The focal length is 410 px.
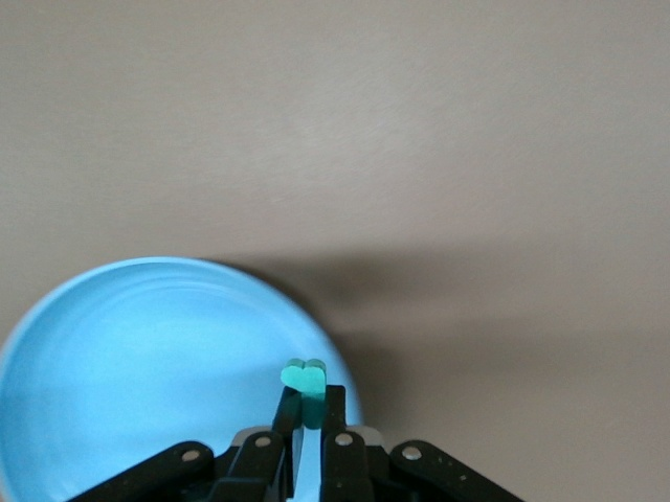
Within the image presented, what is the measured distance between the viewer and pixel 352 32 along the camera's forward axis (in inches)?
8.31

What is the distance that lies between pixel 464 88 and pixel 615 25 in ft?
0.270

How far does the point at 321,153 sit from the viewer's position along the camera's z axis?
0.219 m

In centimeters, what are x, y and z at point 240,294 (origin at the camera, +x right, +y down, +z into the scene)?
(-5.3, 2.1, 21.8)

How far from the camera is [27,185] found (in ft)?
0.736

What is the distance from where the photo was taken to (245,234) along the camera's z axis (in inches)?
8.87

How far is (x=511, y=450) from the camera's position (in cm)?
23.8

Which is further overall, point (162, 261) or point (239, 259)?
point (239, 259)

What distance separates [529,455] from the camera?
0.780ft

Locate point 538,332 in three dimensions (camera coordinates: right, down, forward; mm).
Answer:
(114, 43, 229)

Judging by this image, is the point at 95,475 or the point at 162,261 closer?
the point at 162,261

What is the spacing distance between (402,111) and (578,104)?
0.093 m

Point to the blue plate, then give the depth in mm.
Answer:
[137,366], 229 mm

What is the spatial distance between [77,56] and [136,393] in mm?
188

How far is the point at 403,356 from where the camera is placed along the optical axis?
0.232 meters

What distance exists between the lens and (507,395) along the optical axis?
234 millimetres

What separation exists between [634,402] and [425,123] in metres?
0.200
